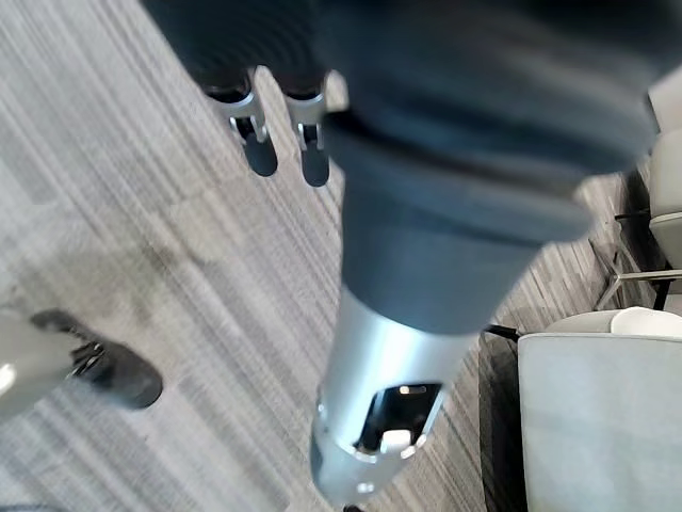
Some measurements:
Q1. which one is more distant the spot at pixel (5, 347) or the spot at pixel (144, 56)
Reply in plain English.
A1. The spot at pixel (144, 56) is the farther one.

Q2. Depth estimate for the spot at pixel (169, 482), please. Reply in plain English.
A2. About 523 mm.

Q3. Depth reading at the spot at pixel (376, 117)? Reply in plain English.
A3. Around 65 mm.

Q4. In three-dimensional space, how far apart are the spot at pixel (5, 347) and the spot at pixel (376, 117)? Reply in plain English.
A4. 383 mm

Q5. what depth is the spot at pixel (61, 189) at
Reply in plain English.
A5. Looks like 473 mm.

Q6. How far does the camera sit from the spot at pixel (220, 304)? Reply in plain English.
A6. About 577 mm from the camera.

